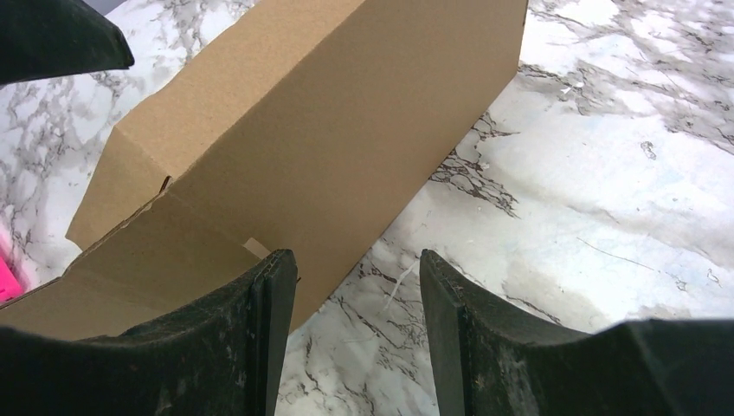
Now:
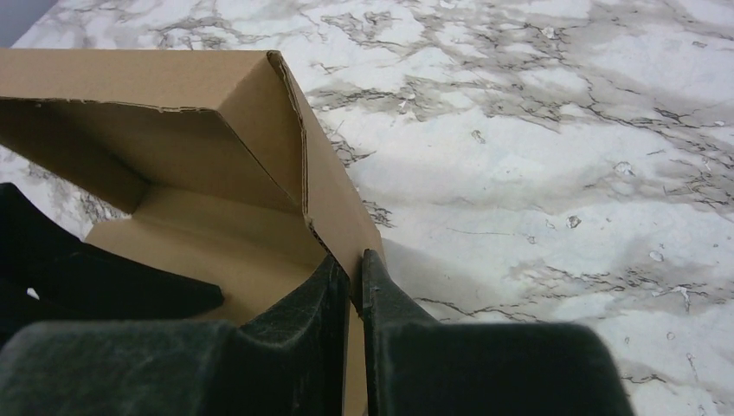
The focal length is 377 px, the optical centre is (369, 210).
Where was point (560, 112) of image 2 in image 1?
out of view
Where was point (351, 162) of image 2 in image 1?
[489, 136]
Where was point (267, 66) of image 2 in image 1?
moved
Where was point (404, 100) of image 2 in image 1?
[569, 86]
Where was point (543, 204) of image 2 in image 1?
[710, 250]
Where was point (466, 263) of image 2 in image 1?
[588, 283]
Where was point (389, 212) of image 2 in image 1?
[515, 200]
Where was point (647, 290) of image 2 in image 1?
out of view
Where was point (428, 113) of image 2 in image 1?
[593, 108]
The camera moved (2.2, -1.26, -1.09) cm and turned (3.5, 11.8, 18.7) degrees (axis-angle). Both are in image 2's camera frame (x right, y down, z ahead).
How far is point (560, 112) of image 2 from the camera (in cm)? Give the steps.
Match in image 1: out of view, so can't triangulate
Depth ≈ 24.0 cm
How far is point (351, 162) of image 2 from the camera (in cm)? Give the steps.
Match in image 1: (489, 136)
Lens distortion: small
Without the rotation = (489, 136) rotated by (-3.5, -11.8, -18.7) degrees = (383, 141)
Parallax in x = 383 - 351 = 32 px
Pixels from centre = 383 - 369 = 14 px
Depth = (focal length × move right - pixels from centre × move ahead) / parallax = (377 × 2.2 - 14 × (-1.09)) / 32 = (829.4 - (-15.26)) / 32 = 844.66 / 32 = 26.4 cm
